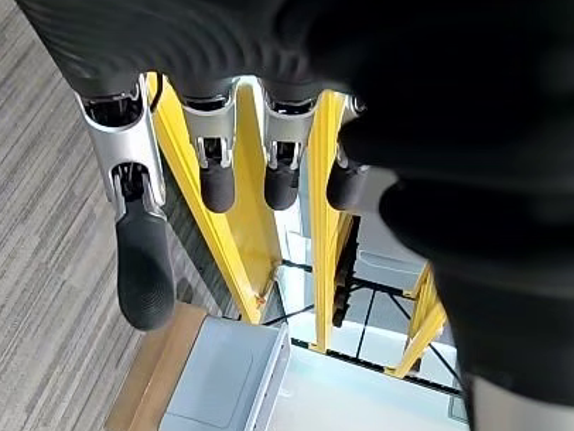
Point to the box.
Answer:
(219, 389)

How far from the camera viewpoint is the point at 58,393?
87.5 centimetres

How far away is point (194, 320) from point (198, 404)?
0.24 metres

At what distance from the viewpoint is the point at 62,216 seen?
2.662 ft

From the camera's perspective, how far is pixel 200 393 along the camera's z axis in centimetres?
109.2

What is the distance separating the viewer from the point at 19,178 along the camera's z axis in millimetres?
708

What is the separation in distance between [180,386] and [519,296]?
3.881 ft

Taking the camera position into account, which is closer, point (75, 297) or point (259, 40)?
point (259, 40)

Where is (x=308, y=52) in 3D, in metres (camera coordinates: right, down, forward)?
(0.003, -0.023, 0.069)

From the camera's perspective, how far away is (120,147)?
0.359 feet

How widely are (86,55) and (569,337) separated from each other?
0.09m

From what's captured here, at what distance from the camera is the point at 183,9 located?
0.07 metres

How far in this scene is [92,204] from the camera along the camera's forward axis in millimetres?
884

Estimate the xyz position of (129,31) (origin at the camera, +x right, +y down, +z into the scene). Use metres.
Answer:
(-0.027, -0.030, 0.078)

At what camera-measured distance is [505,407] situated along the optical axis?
0.197ft

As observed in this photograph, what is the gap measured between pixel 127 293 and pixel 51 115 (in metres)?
0.76

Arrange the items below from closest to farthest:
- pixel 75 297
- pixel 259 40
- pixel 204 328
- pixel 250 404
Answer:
pixel 259 40, pixel 75 297, pixel 250 404, pixel 204 328

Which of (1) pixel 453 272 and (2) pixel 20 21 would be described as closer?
(1) pixel 453 272
